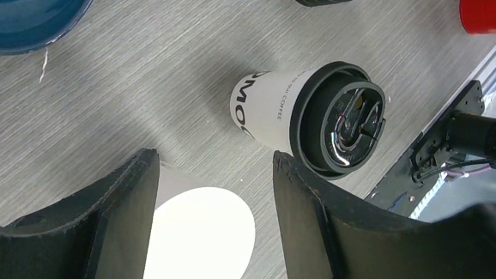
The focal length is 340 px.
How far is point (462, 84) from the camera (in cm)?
55.6
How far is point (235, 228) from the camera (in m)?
0.22
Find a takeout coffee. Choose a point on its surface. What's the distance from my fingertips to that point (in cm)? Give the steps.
Where the fingertips would meet: at (214, 155), depth ≈ 14.9 cm
Takeout coffee: at (319, 116), depth ≈ 22.5 cm
Ahead = object depth - fingertip depth = 22.5 - 14.9 = 7.6 cm
Right of the fingertips ≈ 6.9 cm
Down from the fingertips ≈ -1.7 cm
Total distance = sqrt(ahead^2 + right^2 + down^2) = sqrt(7.6^2 + 6.9^2 + (-1.7)^2) = 10.4 cm
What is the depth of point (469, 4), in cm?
50.0
